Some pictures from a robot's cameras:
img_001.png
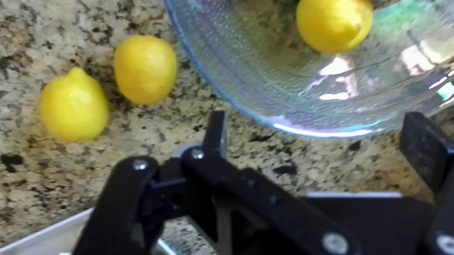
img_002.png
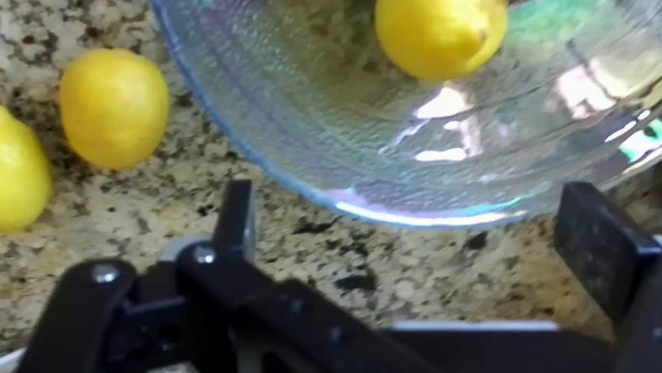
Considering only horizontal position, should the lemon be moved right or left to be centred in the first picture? Right.
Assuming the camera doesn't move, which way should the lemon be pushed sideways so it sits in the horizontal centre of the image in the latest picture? Right.
